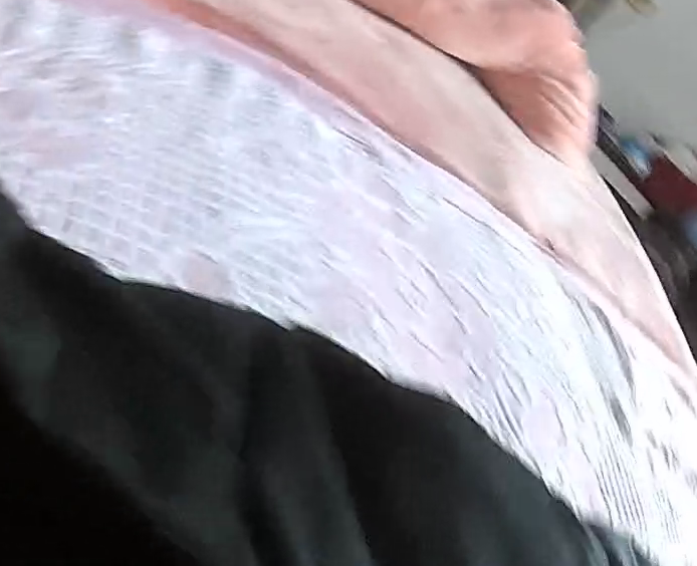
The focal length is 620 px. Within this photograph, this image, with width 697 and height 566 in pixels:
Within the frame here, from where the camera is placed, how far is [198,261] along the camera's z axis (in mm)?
276

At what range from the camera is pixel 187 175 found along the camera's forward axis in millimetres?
313

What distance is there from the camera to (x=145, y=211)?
0.904 ft

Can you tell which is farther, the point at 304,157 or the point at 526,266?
the point at 526,266

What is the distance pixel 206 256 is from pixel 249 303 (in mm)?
30

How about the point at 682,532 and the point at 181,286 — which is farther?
the point at 682,532

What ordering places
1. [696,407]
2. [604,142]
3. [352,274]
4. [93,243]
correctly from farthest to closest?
[604,142] > [696,407] > [352,274] > [93,243]

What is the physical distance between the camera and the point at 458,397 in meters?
0.352

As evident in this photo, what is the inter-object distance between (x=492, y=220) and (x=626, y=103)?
6.344 feet

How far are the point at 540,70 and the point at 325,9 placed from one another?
41.7 cm

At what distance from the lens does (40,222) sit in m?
0.232

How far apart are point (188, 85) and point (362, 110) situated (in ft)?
0.662

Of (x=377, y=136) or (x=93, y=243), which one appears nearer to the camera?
(x=93, y=243)

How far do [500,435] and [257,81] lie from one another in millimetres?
291

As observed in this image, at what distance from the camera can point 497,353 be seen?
41.6cm

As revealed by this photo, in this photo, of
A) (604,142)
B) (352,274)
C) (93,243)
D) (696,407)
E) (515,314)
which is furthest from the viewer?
(604,142)

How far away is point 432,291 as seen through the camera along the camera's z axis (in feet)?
1.329

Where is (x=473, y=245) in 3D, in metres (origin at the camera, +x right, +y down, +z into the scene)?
(0.102, -0.034, 0.497)

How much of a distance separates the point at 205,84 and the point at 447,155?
0.296m

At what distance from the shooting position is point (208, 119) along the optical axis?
14.27 inches

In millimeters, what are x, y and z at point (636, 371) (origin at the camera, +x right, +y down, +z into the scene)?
(316, 73, 616)

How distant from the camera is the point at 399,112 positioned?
0.610 meters

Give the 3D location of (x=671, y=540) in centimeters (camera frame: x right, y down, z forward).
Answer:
(30.8, 20.0, 47.3)
